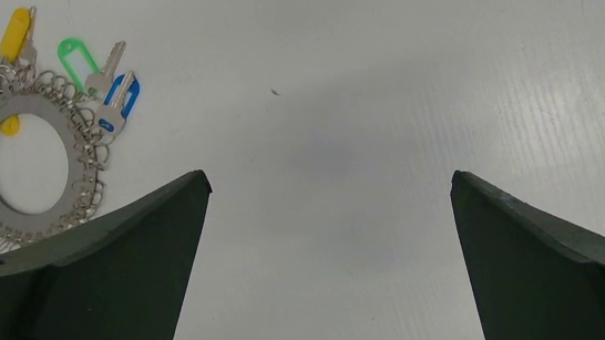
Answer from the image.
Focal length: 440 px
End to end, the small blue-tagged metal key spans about 0.050 metres.
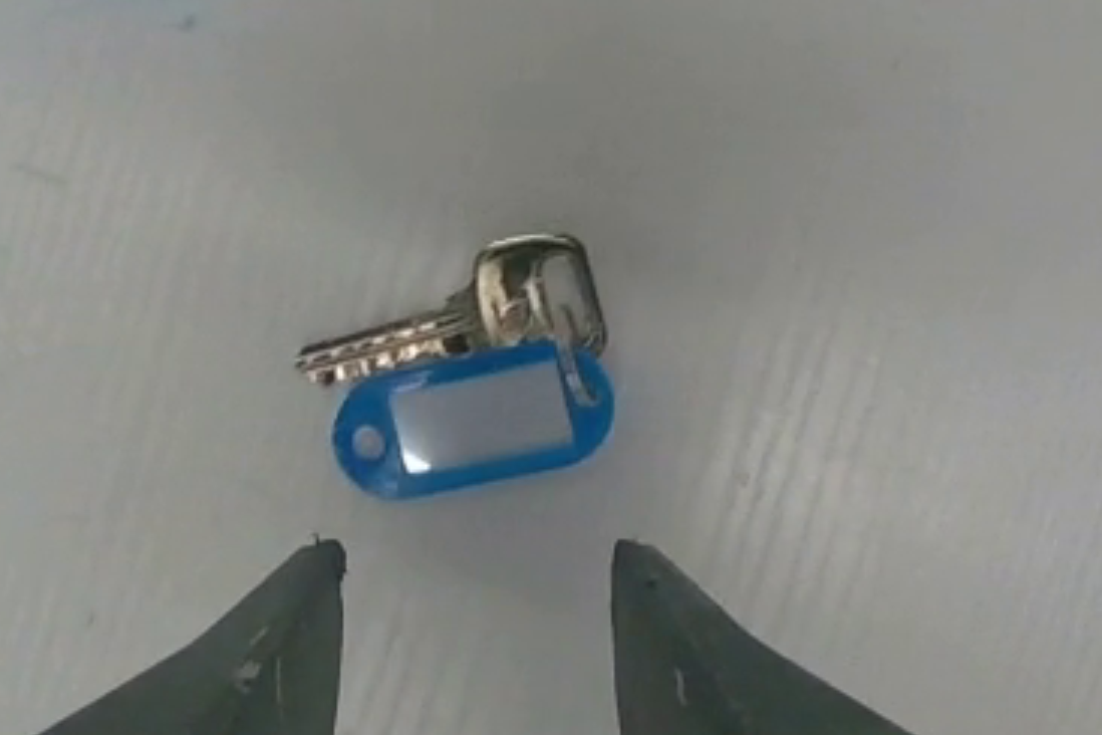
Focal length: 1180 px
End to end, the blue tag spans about 0.049 metres.
